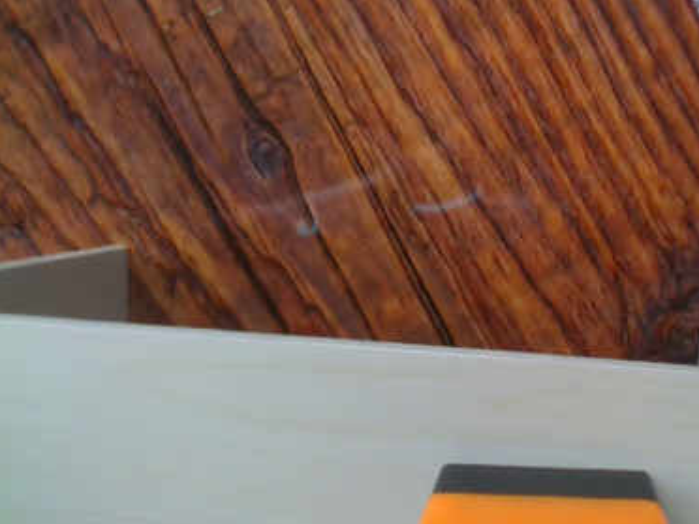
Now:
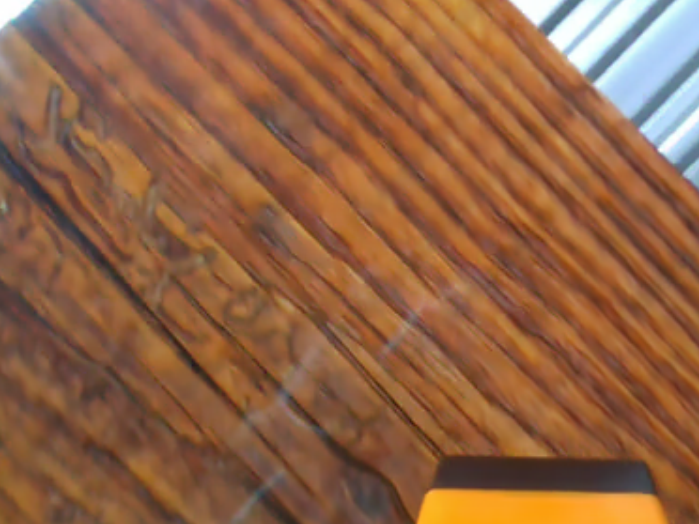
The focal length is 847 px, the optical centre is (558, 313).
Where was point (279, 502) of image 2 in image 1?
[179, 133]
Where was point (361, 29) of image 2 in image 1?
out of view
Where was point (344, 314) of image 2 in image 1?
out of view
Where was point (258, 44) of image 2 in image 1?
out of view
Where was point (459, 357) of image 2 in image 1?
[385, 43]
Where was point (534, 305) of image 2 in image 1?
[471, 13]
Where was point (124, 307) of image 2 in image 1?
out of view
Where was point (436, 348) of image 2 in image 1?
[365, 27]
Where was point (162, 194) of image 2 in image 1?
out of view
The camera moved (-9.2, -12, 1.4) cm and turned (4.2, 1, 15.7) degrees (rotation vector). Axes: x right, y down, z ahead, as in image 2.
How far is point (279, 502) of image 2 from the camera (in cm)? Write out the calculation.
Same point in image 1: (179, 133)
Lens distortion: small
With the camera's turn undone = (179, 133) rotated by (-4.2, -1, -15.7) degrees = (138, 306)
Shift in y = 306 − 502 = -196 px
Pixels from centre = 306 − 313 = -7 px
Depth = (focal length × move down − pixels from centre × move ahead) ÷ shift = (847 × (-12) − (-7) × 1.4) ÷ (-196) = (-10164 − (-9.8)) ÷ (-196) = -10154.2 ÷ (-196) = 51.8 cm
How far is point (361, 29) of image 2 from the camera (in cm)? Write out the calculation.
Same point in image 1: out of view, so can't triangulate
Estimated depth ≈ 50.6 cm
